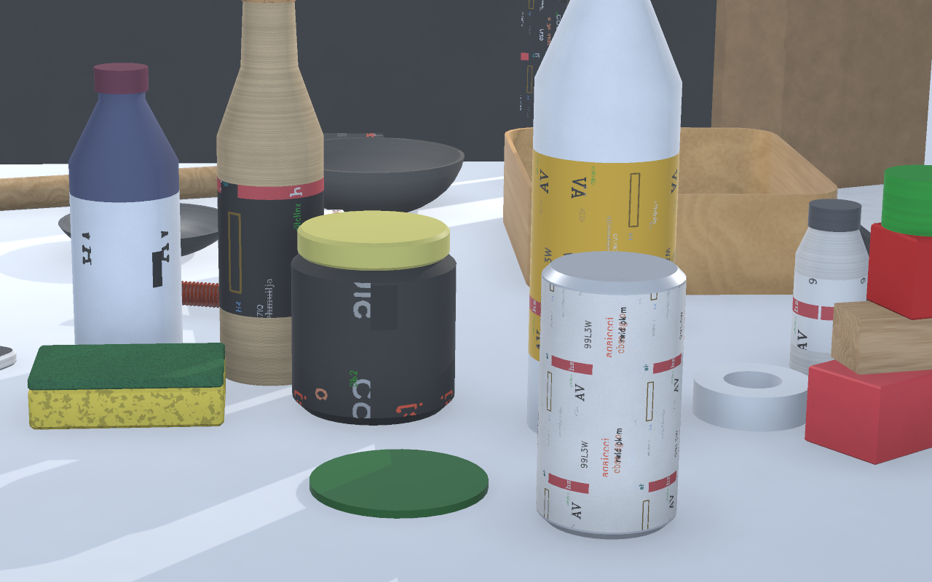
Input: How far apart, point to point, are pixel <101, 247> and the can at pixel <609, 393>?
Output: About 35.5 centimetres apart.
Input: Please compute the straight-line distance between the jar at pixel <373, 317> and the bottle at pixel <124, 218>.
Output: My estimate is 16.3 centimetres.
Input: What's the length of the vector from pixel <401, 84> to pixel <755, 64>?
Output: It comes to 395.5 centimetres.
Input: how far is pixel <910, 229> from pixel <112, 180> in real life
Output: Around 43.1 centimetres.
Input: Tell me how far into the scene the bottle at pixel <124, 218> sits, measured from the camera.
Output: 113.7 centimetres.
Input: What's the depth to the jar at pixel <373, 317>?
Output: It's 107.4 centimetres away.
